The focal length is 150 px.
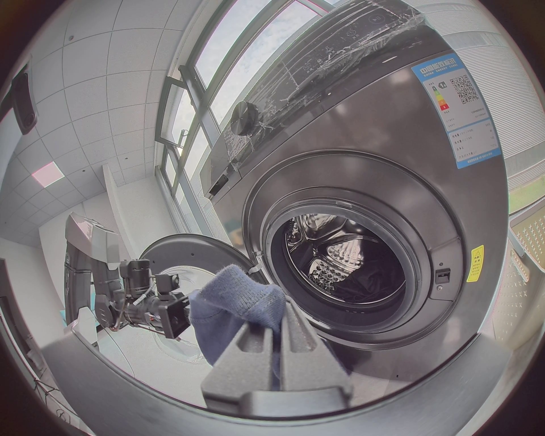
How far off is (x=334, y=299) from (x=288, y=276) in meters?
0.15

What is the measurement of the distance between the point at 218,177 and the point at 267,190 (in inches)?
5.80

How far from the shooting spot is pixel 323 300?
14.52 inches

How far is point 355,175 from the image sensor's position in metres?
0.16

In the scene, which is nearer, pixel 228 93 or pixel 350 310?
pixel 350 310

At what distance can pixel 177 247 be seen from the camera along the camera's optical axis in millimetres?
345

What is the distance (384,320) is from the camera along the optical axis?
0.667ft

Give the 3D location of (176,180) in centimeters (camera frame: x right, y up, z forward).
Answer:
(-215.6, 83.5, 290.5)

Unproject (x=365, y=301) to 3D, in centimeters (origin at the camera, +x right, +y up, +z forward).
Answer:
(23.3, -21.1, 30.5)

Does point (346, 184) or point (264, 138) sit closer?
point (346, 184)

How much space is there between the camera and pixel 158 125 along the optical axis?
6.485 feet

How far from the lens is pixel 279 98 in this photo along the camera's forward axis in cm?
16.7

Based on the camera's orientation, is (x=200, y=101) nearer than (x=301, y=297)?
No

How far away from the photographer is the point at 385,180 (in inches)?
5.58

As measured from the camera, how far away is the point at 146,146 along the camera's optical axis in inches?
93.25

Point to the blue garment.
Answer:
(239,306)

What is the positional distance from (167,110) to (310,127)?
2.92 metres

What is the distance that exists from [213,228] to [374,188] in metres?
2.58
